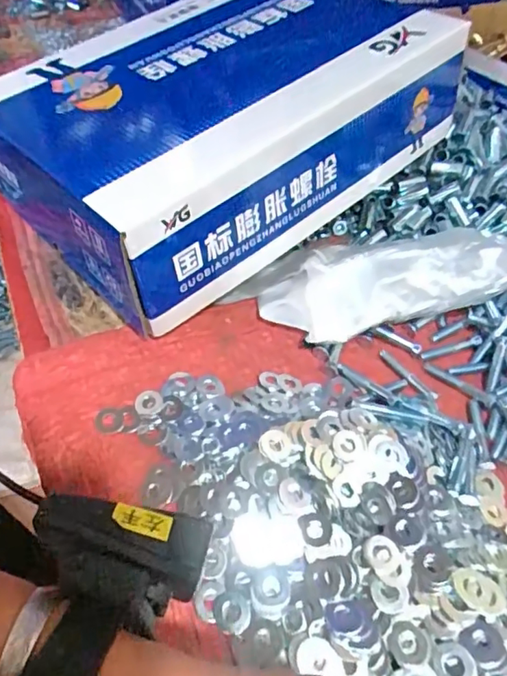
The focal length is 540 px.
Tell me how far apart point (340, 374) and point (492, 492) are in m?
0.132

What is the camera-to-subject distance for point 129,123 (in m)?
0.482

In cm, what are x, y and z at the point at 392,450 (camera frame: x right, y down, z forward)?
(9.5, 7.6, 39.2)

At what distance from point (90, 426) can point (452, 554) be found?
252 mm

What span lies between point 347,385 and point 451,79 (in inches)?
12.99

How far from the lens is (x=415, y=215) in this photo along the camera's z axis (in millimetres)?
582

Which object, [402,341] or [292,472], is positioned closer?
[292,472]

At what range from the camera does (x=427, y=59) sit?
1.599 ft

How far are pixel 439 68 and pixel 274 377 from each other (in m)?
0.333

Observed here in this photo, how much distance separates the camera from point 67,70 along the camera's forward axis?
19.46 inches

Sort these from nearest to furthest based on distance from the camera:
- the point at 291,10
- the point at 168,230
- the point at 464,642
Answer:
the point at 464,642 < the point at 168,230 < the point at 291,10

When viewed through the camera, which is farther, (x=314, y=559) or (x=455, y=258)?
(x=455, y=258)

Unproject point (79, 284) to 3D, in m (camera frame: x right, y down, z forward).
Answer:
(-0.160, -0.049, 0.486)

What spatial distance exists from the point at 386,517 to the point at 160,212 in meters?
0.247

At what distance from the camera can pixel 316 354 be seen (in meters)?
0.465

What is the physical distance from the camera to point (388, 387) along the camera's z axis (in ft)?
1.473

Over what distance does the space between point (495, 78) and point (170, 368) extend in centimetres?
56.5

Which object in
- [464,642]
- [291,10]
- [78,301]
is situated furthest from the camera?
[291,10]

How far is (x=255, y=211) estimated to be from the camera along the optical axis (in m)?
0.431

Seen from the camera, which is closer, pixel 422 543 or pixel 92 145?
pixel 422 543

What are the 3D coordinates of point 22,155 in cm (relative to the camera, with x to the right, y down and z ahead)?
(-22.3, -17.5, 49.7)

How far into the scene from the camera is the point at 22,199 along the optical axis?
21.02 inches

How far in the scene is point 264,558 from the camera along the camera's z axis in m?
0.351
